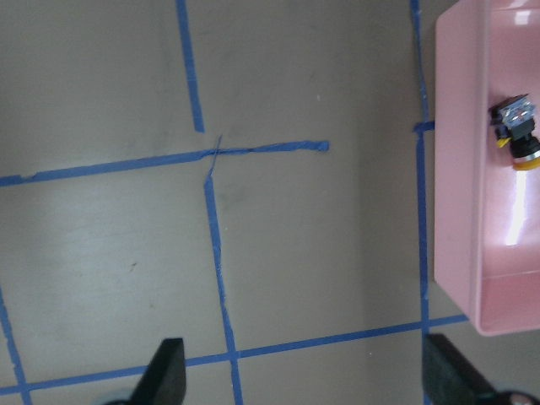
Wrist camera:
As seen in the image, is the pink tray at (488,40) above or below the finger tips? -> The pink tray at (488,40) appears above the finger tips in the image.
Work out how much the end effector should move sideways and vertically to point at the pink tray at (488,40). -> Needs 16.4 cm to the right and 17.5 cm up to point at the pink tray.
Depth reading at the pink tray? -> That's 32.0 cm.
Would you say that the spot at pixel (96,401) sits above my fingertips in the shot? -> No.
